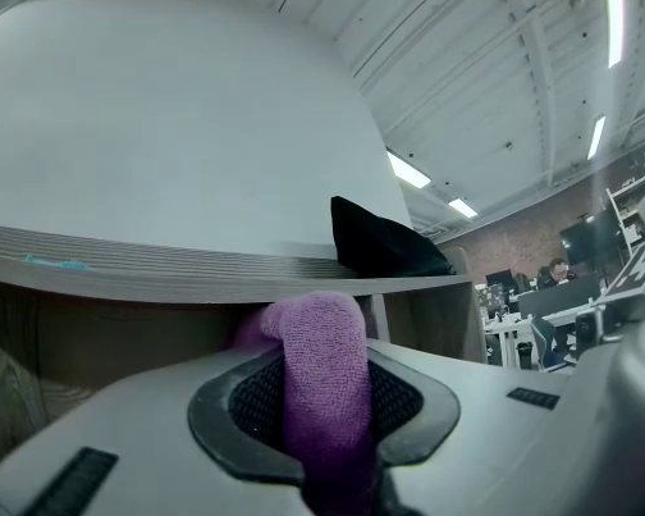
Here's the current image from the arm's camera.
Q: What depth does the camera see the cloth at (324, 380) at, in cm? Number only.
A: 7.8
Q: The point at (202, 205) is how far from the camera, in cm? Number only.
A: 21.5
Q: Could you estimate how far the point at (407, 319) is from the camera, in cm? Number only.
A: 36.5
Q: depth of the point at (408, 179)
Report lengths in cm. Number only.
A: 191.6
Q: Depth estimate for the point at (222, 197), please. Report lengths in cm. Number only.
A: 23.2
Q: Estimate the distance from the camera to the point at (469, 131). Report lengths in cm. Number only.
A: 171.1
